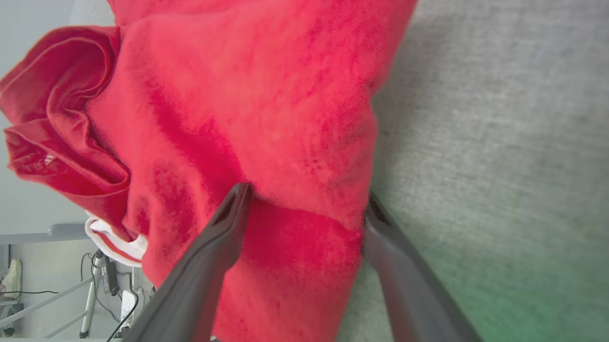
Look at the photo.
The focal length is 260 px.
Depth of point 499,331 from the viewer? 6.8 centimeters
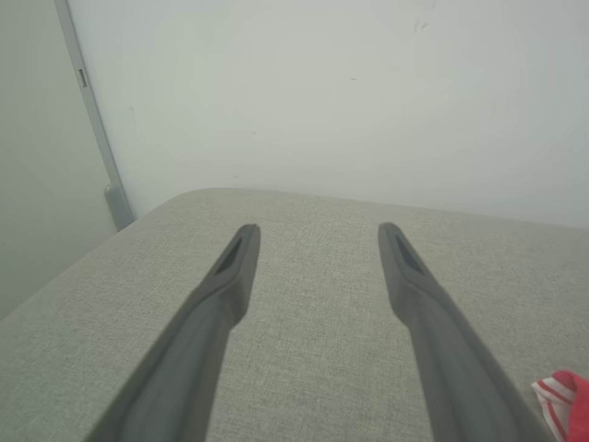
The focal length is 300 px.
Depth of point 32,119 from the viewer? 63.4 centimeters
